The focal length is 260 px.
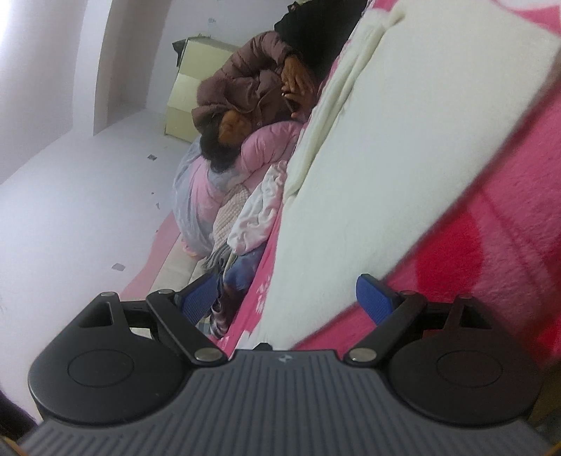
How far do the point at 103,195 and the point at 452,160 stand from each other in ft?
7.402

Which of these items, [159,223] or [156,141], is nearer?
[159,223]

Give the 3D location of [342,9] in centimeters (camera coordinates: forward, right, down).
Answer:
(65.1, 18.7, -68.7)

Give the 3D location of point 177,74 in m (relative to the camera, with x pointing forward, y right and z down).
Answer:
(2.149, -1.057, -1.404)

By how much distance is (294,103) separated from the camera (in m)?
0.757

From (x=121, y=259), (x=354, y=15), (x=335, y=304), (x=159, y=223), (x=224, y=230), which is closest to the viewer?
(x=335, y=304)

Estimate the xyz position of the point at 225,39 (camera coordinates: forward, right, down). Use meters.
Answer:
(2.263, -0.639, -1.896)

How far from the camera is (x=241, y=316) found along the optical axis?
591 millimetres

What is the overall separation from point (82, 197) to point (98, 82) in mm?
1177

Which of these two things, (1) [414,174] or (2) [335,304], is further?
(2) [335,304]

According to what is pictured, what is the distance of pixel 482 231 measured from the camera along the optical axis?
0.093 meters

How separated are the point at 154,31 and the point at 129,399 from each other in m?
3.365

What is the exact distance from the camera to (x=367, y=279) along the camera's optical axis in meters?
0.128

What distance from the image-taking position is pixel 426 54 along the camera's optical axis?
0.531 feet

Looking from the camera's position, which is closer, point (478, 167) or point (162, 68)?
point (478, 167)

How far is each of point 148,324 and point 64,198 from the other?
2275 mm

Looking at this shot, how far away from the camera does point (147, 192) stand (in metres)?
1.954

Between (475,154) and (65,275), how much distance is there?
1897 mm

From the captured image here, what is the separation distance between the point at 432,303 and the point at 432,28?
21.9 cm

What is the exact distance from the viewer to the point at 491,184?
0.300ft

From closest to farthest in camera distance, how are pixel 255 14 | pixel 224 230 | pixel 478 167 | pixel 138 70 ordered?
pixel 478 167 → pixel 224 230 → pixel 255 14 → pixel 138 70

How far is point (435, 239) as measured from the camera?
118mm

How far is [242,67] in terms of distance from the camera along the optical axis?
0.910 metres
